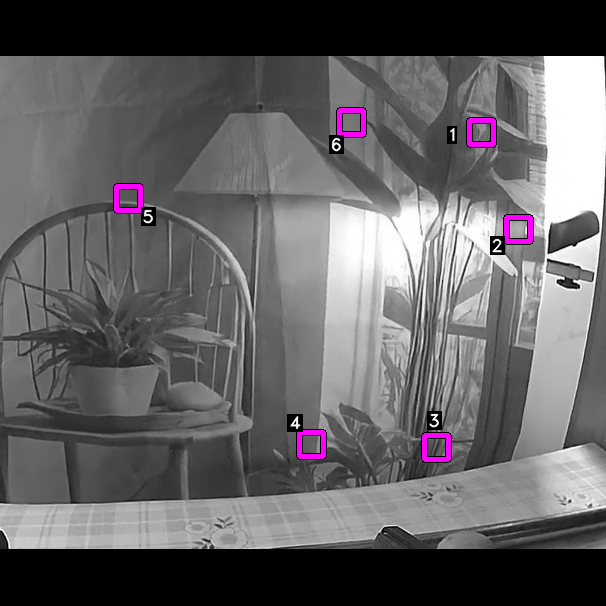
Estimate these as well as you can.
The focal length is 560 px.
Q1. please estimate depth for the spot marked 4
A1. 93.8cm

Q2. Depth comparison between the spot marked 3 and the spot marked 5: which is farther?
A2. the spot marked 3

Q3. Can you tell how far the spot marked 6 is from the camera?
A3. 82.0cm

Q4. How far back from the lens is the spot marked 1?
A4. 85.7cm

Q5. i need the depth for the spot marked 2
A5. 90.3cm

